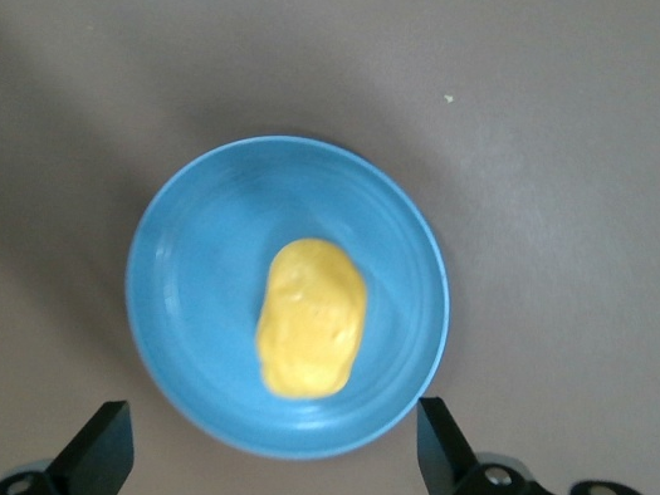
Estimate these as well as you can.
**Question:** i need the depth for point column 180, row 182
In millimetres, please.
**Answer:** Roughly 286mm.

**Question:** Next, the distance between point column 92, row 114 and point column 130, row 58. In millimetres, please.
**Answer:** Roughly 46mm.

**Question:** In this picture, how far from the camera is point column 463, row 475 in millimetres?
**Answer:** Roughly 116mm.

